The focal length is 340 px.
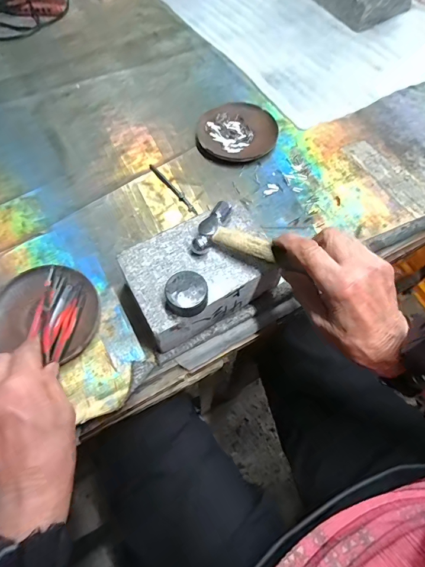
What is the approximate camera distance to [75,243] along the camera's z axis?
1.366 ft

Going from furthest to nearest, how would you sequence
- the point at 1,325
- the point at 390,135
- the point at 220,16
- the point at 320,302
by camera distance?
the point at 220,16, the point at 390,135, the point at 1,325, the point at 320,302

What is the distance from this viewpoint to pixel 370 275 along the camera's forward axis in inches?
10.02

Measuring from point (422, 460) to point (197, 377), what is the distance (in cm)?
24.6

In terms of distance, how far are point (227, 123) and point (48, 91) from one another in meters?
0.299

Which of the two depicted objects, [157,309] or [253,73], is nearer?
[157,309]

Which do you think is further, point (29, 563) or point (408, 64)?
point (408, 64)

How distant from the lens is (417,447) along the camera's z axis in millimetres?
356

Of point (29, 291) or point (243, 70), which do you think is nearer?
point (29, 291)

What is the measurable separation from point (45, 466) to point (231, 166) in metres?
0.405

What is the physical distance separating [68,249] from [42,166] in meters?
0.155

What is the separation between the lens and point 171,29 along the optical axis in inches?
25.21

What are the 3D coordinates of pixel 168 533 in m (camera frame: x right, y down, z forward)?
(-0.041, 0.235, 0.321)

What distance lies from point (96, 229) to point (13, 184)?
0.142 meters

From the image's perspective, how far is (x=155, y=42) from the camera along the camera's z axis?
24.40 inches

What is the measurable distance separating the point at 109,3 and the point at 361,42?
48.6cm

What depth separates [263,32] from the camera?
63.4cm

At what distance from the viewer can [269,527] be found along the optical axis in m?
0.350

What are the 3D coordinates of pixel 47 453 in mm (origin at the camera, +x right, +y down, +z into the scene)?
(-108, 111, 223)

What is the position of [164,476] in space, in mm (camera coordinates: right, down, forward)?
(-49, 196, 346)

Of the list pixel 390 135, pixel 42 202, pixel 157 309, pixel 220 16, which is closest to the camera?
pixel 157 309

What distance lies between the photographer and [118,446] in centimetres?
36.3

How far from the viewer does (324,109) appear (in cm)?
53.6
